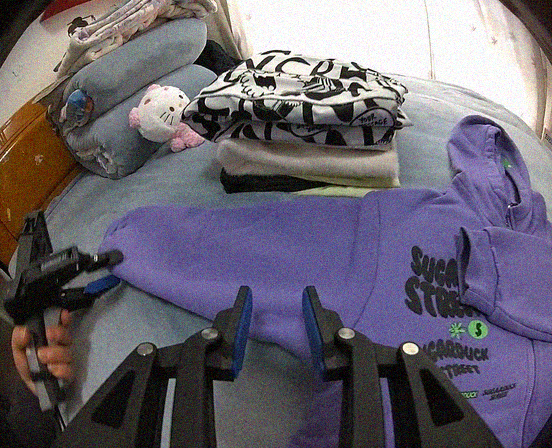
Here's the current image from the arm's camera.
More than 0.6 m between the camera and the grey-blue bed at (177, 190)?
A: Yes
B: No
B
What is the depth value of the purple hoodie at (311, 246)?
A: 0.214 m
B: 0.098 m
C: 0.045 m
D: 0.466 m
A
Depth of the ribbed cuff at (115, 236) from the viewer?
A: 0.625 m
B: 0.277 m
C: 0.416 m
B
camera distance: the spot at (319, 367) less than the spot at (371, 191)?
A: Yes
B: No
A
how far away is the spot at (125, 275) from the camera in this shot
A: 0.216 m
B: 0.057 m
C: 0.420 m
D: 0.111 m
A
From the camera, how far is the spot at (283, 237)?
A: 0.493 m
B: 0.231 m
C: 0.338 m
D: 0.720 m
B
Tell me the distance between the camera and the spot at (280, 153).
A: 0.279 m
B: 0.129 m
A
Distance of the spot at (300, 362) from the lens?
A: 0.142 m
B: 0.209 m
A
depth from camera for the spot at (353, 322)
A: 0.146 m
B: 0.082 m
A
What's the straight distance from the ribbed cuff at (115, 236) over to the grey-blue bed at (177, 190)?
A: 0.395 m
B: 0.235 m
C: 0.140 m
C
